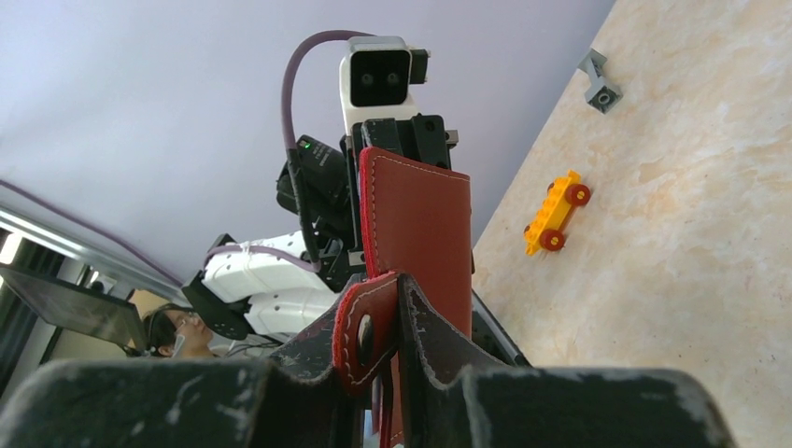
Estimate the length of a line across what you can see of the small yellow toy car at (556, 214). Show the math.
Actual span ≈ 11.5 cm
Edges: (535, 253), (579, 174)
Apparent span = √((579 - 535)² + (253 - 174)²) = 90 px
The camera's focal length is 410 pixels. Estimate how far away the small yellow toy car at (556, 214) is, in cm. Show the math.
Distance from the camera = focal length × actual span / apparent span = 410 × 11.5 / 90 = 52.4 cm
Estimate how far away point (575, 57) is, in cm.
76.0
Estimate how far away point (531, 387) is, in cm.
3.2
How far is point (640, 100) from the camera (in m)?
0.49
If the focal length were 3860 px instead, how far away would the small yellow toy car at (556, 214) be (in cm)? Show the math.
Distance from the camera = focal length × actual span / apparent span = 3860 × 11.5 / 90 = 493.2 cm
